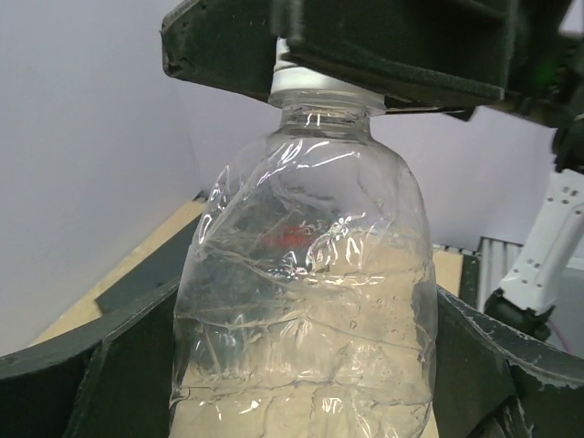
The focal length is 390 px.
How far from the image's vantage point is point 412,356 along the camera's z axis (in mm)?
97

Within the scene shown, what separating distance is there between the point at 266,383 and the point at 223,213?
0.043 m

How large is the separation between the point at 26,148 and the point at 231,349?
715 millimetres

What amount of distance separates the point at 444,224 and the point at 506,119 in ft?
0.889

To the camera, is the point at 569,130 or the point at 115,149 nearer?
the point at 569,130

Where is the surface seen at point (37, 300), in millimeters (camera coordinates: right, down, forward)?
(-448, 145, 733)

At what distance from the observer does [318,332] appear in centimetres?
9.2

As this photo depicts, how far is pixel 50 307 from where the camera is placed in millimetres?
757

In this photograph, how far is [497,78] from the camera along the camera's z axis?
10.2 centimetres

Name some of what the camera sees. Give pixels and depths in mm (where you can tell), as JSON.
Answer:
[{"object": "crinkled bottle", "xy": [310, 301], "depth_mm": 92}, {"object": "white ring", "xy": [312, 83]}]

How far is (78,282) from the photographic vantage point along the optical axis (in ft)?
2.628

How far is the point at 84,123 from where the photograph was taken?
751 millimetres

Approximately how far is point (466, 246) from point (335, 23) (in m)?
0.899

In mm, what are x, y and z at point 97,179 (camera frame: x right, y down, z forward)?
(-376, -77, 798)

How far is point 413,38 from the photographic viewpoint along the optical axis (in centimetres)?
8.5

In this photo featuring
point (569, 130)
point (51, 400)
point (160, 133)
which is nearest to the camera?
point (51, 400)

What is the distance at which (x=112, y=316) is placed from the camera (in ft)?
0.350
